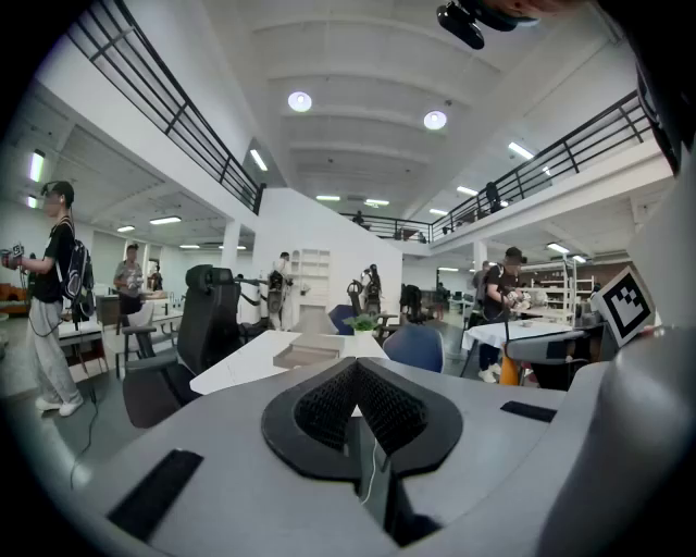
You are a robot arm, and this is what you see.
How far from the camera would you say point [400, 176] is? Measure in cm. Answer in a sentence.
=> The depth of point [400, 176] is 598.5 cm.
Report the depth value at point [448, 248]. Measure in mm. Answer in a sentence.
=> Seen from the camera, point [448, 248] lies at a depth of 4743 mm.
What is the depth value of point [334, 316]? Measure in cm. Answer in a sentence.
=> Point [334, 316] has a depth from the camera of 209.3 cm.
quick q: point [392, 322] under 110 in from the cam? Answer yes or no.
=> no
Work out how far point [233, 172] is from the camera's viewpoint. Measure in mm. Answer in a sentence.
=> The camera sees point [233, 172] at a depth of 2876 mm.
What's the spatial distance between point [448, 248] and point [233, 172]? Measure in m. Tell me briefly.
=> Straight-line distance, point [448, 248] to point [233, 172]: 6.233 m.
